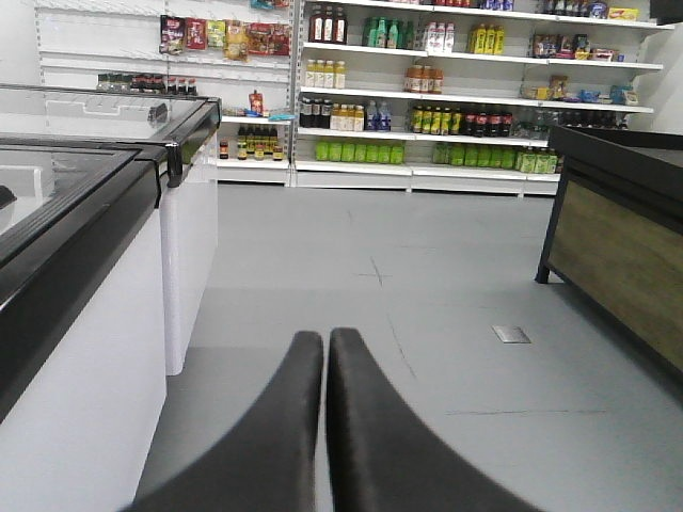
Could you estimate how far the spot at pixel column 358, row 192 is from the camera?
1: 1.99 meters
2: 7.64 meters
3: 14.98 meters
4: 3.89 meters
4
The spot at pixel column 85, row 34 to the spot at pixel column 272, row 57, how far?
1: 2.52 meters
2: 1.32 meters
2
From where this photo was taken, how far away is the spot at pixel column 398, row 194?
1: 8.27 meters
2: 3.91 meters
2
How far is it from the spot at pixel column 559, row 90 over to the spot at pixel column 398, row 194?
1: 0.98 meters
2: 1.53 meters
2
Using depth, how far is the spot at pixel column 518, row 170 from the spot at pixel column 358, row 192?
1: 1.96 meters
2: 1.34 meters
2
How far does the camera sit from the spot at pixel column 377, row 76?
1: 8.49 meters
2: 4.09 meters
2
